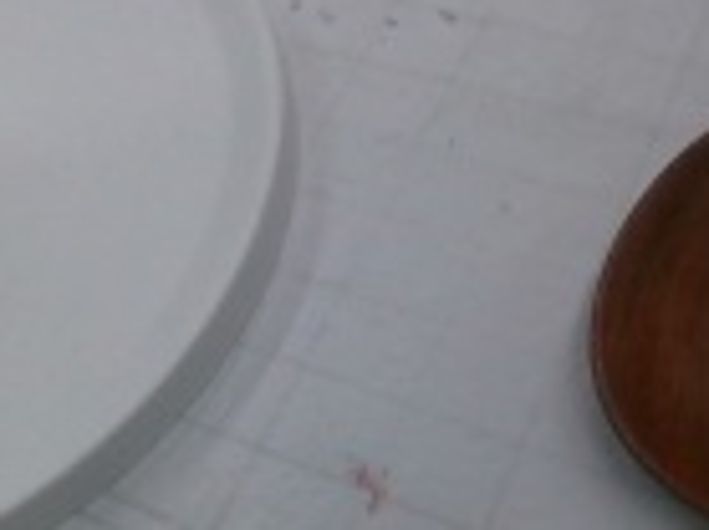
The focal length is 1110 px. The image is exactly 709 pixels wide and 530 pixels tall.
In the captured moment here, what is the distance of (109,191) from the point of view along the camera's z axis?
241 mm

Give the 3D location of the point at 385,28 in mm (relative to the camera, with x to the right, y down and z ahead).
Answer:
(7, -56, 269)

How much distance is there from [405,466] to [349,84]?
98mm

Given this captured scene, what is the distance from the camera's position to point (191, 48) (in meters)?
0.261

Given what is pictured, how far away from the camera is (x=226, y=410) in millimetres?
215

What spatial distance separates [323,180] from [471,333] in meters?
0.052

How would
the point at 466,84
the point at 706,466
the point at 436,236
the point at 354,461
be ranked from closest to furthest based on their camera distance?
the point at 706,466
the point at 354,461
the point at 436,236
the point at 466,84

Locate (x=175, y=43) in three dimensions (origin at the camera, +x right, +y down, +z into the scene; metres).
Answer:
(-0.042, -0.051, 0.263)

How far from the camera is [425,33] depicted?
0.266 metres

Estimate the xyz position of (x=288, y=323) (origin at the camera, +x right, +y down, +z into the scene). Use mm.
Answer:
(-14, 12, 225)

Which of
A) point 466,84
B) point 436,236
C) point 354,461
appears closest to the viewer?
point 354,461

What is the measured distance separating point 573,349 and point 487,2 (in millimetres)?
97

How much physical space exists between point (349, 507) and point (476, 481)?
2.4 cm

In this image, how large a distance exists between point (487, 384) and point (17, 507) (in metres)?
0.091

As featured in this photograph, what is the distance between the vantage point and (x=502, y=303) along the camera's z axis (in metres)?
0.220

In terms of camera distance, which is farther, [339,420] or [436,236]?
[436,236]

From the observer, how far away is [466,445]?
203 mm

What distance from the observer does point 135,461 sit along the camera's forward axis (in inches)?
8.29

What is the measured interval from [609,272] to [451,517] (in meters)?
0.054

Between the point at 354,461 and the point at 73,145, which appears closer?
the point at 354,461

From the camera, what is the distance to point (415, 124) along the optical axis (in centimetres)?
25.0

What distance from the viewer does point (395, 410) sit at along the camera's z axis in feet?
0.687

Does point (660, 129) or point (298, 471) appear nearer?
point (298, 471)
